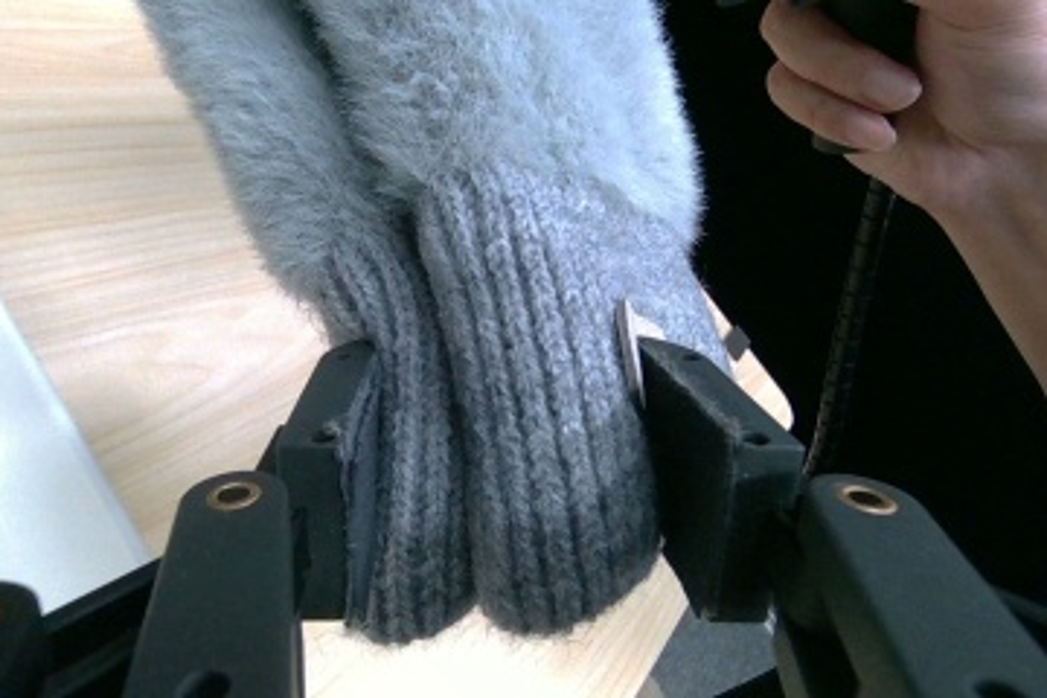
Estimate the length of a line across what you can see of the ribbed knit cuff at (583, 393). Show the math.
Actual size ≈ 6.0 cm
Endpoints: (548, 180), (617, 596)
Size in pixels = √((617 − 548)² + (596 − 180)²) = 422 px
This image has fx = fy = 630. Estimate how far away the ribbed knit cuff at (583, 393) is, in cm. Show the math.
Depth = focal length × actual size ÷ size in pixels = 630 × 6.0 ÷ 422 = 9.0 cm
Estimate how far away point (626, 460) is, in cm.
8.5
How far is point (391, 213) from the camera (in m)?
0.10
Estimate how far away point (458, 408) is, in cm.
9.1
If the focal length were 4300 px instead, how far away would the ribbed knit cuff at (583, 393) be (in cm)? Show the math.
Depth = focal length × actual size ÷ size in pixels = 4300 × 6.0 ÷ 422 = 61.1 cm
